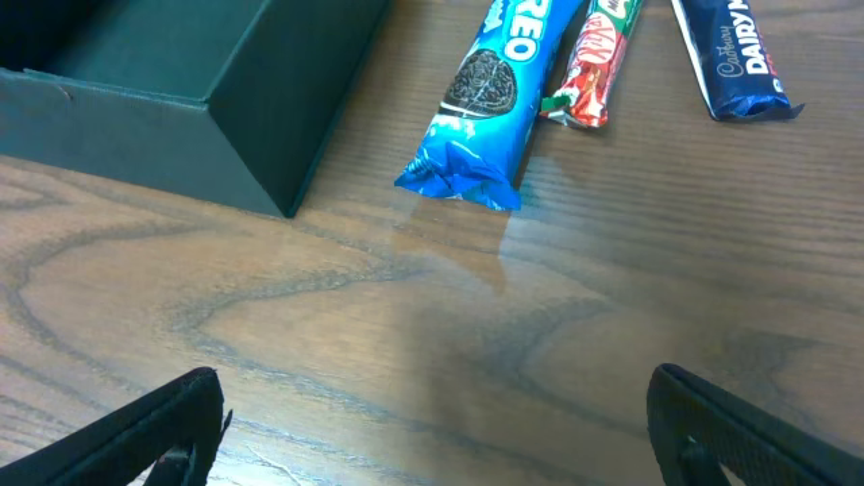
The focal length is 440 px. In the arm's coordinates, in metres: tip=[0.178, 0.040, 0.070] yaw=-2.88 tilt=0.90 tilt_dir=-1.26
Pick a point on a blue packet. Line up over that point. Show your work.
Blue packet: pixel (463, 168)
Spot straight below the gripper: (441, 429)
Gap right in the picture: about 0.011 m
Gap up in the picture: about 0.092 m
Picture right, in the arm's axes = (cos(yaw), sin(yaw)) = (cos(-2.88), sin(-2.88)) = (-0.966, -0.259)
Picture up, in the arm's axes = (-sin(yaw), cos(yaw)) = (0.259, -0.966)
Move = gap right * picture right + gap up * picture up = 0.011 * (-0.966, -0.259) + 0.092 * (0.259, -0.966) = (0.013, -0.092) m
Target = tip + move = (0.178, 0.040) + (0.013, -0.092) = (0.191, -0.052) m
Length of the move = sqrt(0.013^2 + (-0.092)^2) = 0.093 m
Lined up already (within 0.02 m)? 0.093 >= 0.02, so no
